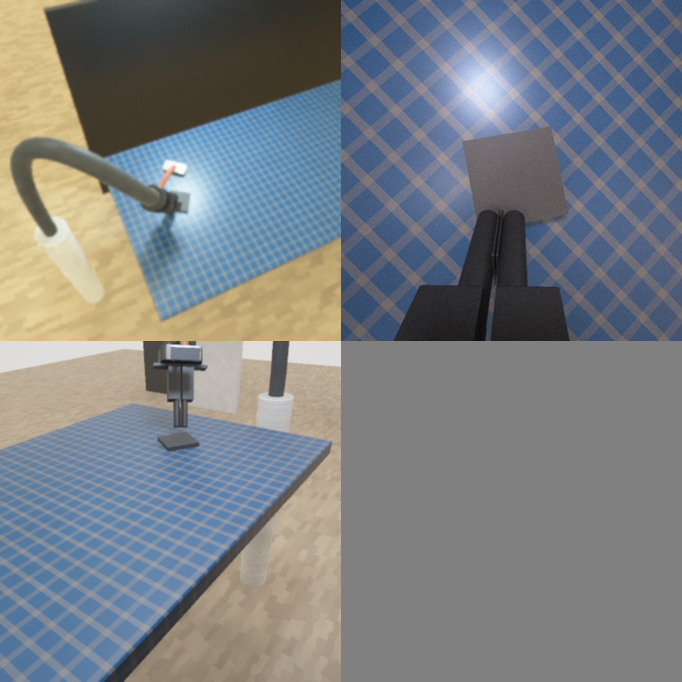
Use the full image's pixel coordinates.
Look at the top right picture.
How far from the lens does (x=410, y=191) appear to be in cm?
14.8

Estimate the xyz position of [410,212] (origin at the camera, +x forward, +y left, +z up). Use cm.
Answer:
(14.8, 7.3, -3.0)

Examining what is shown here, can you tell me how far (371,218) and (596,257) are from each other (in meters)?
0.169

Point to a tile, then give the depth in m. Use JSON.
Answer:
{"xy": [516, 174], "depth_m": 0.145}

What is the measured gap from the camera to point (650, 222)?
0.521ft

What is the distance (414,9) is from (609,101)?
6.58 inches

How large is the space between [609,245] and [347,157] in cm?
20.5

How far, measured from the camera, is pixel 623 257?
15.6cm

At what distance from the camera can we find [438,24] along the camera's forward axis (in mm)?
155

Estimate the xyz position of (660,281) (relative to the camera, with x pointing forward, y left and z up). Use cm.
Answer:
(15.7, -11.9, -8.8)

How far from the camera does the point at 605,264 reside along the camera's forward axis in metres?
0.155

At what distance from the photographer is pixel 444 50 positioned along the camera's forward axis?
0.508 ft

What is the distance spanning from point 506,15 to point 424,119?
10.3cm

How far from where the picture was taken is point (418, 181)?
14.9 cm

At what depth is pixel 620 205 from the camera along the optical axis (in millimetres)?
158
